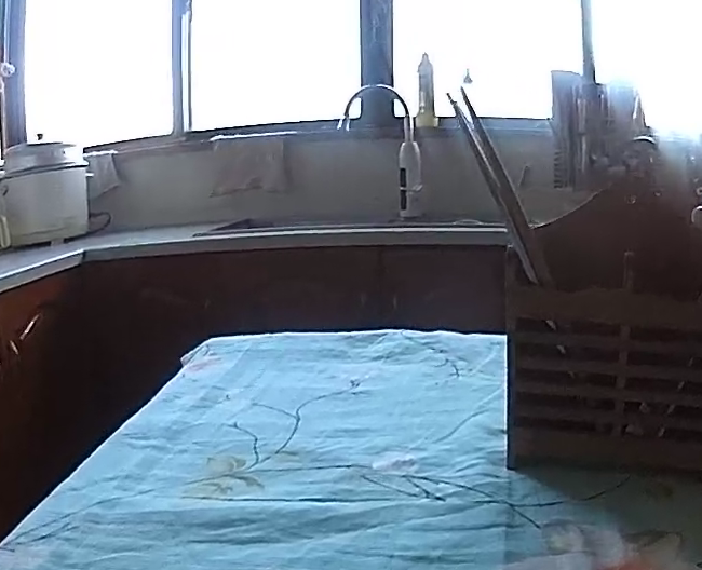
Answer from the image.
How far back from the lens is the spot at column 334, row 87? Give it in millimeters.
2112mm
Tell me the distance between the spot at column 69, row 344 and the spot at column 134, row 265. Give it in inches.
9.2in
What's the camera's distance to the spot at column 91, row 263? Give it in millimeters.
1504mm
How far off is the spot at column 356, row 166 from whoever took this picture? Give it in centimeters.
192.3cm
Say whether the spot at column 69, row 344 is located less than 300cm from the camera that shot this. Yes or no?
Yes
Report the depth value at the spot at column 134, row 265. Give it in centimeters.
149.0cm
